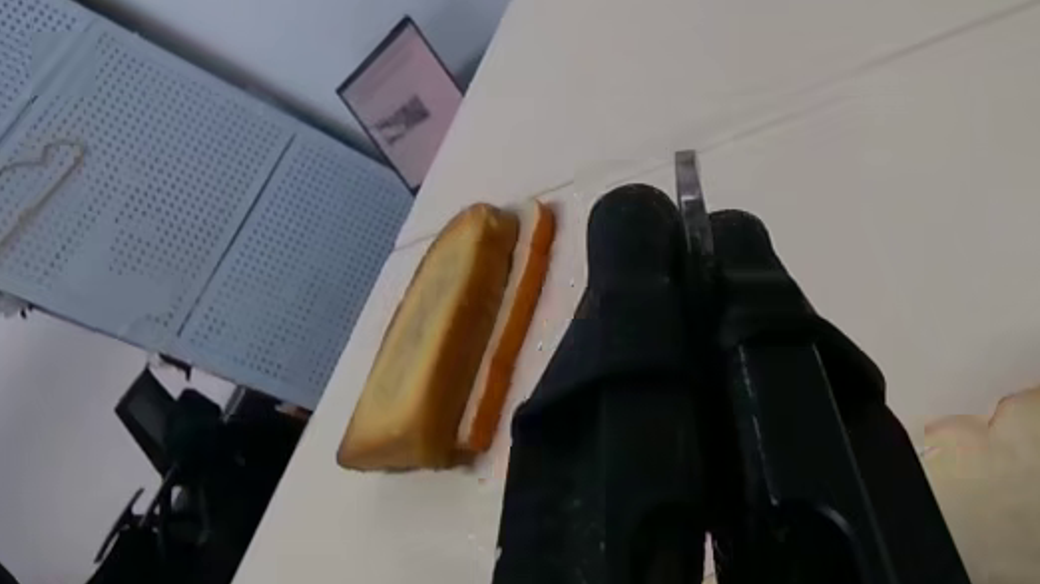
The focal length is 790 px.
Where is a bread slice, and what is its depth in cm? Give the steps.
Position in the image: (403, 421)
Edge pixels: (389, 469), (493, 208)
Size in pixels = √((493 - 389)² + (469 - 208)²) = 281 px
Real size ≈ 13.9 cm
Distance = focal length · real size / size in pixels = 790 · 13.9 / 281 = 39.1 cm
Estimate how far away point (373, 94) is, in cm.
117.0
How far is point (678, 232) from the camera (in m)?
0.093
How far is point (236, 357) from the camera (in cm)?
141.1
